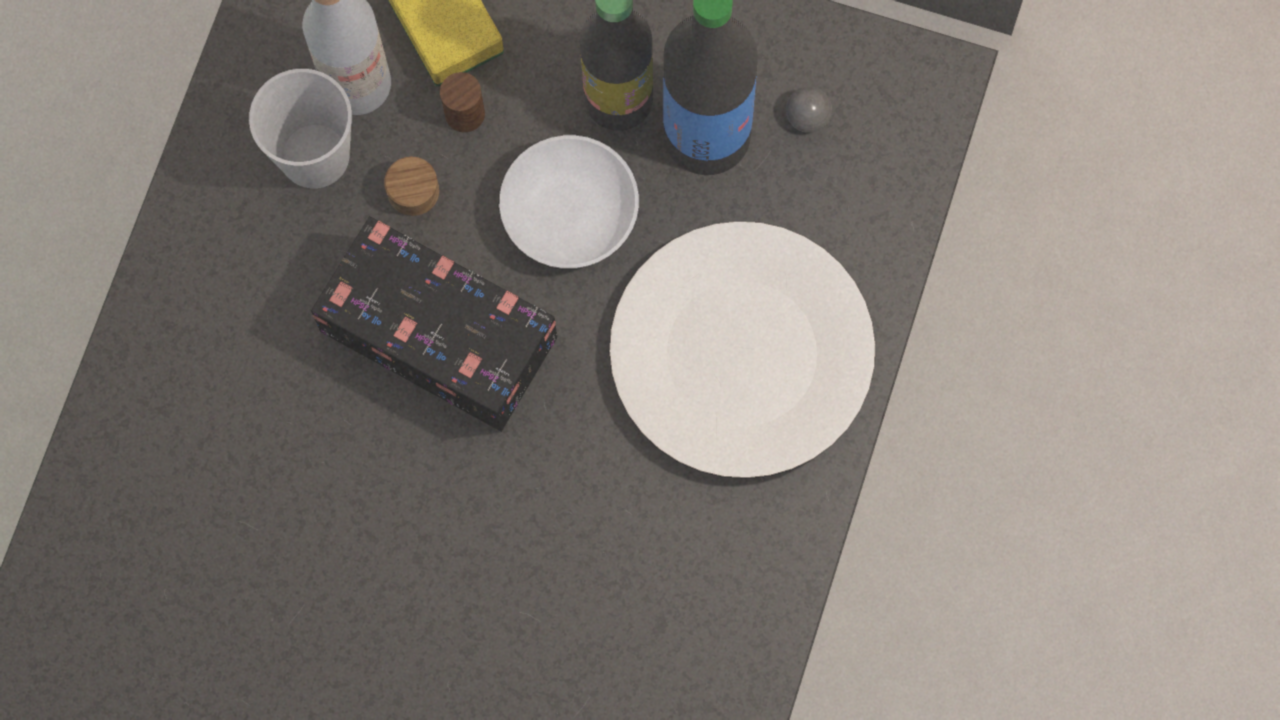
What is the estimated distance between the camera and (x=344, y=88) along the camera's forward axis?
234.2cm

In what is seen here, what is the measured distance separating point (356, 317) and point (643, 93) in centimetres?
30.9

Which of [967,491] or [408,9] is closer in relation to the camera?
[408,9]

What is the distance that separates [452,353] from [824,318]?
32.0 cm

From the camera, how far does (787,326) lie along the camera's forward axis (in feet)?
7.706

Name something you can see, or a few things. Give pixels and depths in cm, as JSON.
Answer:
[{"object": "bowl", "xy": [569, 201], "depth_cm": 237.9}, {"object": "cylinder", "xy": [462, 102], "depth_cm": 235.0}]

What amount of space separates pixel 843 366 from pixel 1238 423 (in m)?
0.841

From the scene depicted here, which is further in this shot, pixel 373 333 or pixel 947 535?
pixel 947 535

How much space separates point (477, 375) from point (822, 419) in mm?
293

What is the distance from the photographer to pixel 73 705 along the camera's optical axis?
2.275 m

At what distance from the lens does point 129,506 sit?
2318 mm

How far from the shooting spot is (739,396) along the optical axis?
2.333 m

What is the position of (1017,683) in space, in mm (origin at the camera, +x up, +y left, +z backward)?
(-345, -403, -2945)

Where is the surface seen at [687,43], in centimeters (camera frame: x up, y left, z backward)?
(25.0, -3.7, -217.6)

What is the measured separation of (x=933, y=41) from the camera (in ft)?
7.934

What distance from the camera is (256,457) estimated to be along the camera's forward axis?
2328mm

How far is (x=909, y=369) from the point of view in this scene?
303.5 cm
